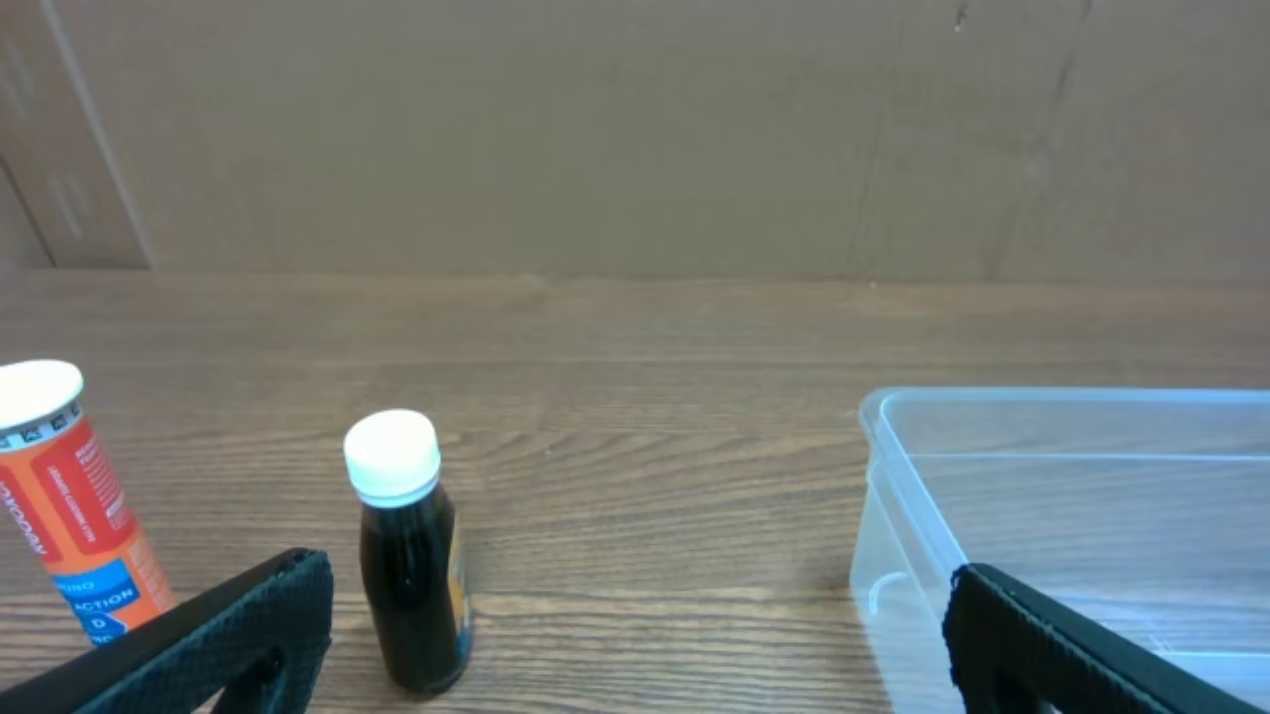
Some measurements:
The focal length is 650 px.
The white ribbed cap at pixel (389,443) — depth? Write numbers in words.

Two hundred fourteen millimetres

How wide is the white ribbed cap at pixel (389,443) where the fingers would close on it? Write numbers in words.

Twenty-eight millimetres

